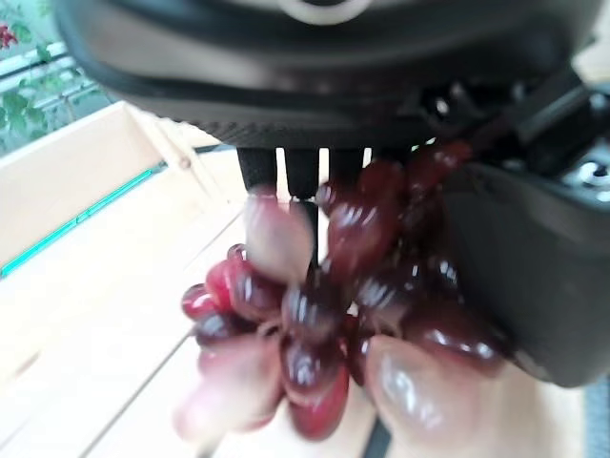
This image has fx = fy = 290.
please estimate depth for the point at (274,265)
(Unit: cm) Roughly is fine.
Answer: 9
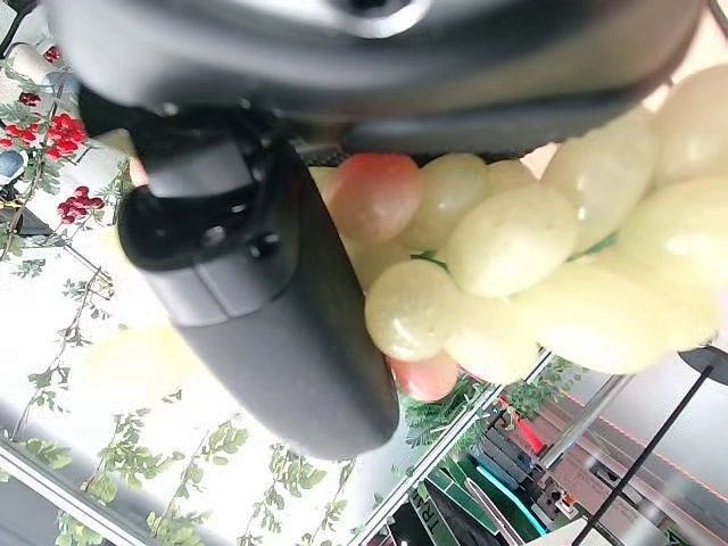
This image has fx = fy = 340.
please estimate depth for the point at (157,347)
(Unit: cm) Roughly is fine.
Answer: 8
